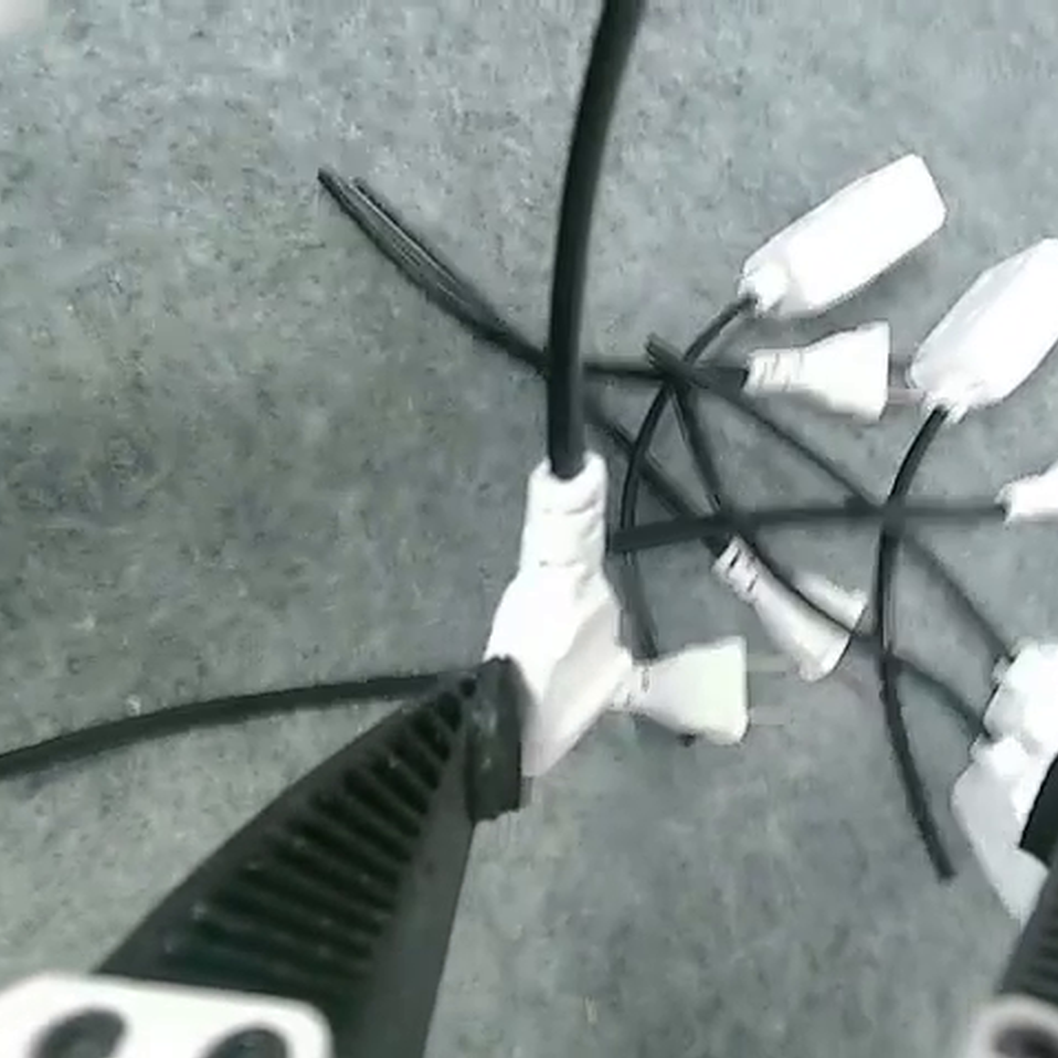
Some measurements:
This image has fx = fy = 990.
Scanning upward from the bottom edge of the image, which of the smooth white bigger plug seen at column 1023, row 303 or the white two-prong plug seen at column 557, row 628 do you hit last? Format: JSON
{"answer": "the smooth white bigger plug"}
If a robot mixed up left and right and fetched what it thought was the left one of the tapered white plug seen at column 891, row 210 and the white two-prong plug seen at column 557, row 628 in this image, which would it bring, the white two-prong plug seen at column 557, row 628 or the tapered white plug seen at column 891, row 210? Format: JSON
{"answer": "the tapered white plug"}
If the image were rotated 90 degrees counterclockwise, would the smooth white bigger plug seen at column 1023, row 303 be below or above the white two-prong plug seen at column 557, row 628? Format: JSON
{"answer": "above"}
Which of the white two-prong plug seen at column 557, row 628 or the tapered white plug seen at column 891, row 210 could the wrist camera touch with a shorter straight move? Format: JSON
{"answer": "the white two-prong plug"}
After exchanging the positions of the smooth white bigger plug seen at column 1023, row 303 and the white two-prong plug seen at column 557, row 628, would the camera see the white two-prong plug seen at column 557, row 628 as the nearer of the two? Format: JSON
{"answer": "no"}
